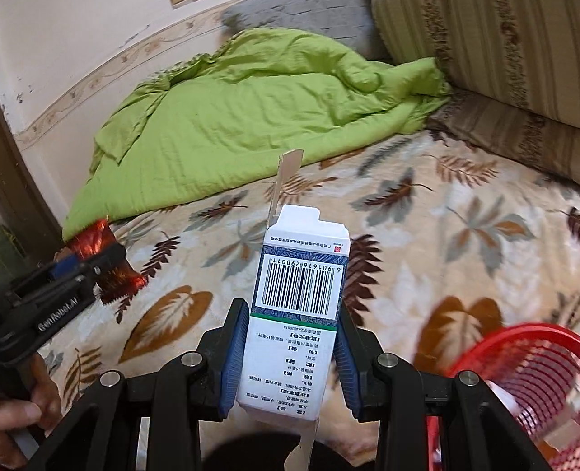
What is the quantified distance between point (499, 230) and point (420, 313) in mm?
181

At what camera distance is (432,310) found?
10.11 inches

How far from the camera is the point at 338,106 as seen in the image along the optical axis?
71.4 centimetres

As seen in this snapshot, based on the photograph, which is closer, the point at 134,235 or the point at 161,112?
the point at 134,235

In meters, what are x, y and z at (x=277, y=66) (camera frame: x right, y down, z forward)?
(-0.037, -0.527, 0.751)

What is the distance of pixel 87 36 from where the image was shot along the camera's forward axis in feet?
2.30

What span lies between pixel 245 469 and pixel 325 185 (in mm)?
489

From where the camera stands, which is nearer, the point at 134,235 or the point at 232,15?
the point at 134,235

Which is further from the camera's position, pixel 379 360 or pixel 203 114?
pixel 203 114

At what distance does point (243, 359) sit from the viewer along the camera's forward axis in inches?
3.98

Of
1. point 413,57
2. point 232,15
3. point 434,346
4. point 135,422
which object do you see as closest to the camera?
point 135,422

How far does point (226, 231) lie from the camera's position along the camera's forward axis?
522 millimetres

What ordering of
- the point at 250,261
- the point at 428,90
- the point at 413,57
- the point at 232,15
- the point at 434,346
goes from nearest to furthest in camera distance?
the point at 434,346
the point at 250,261
the point at 428,90
the point at 413,57
the point at 232,15

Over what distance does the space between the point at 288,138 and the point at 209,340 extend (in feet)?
2.23

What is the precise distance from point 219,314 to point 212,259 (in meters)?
0.14

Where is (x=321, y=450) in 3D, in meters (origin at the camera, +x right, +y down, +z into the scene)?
(0.029, 0.188, 0.189)

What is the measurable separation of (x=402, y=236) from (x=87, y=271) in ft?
1.19

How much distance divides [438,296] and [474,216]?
16.3 cm

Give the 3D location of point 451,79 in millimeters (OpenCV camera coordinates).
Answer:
(443, -426, 579)

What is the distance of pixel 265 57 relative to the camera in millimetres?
750

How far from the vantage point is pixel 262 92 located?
74.2cm

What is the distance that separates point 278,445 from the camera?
19.8 cm

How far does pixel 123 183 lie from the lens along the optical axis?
698mm
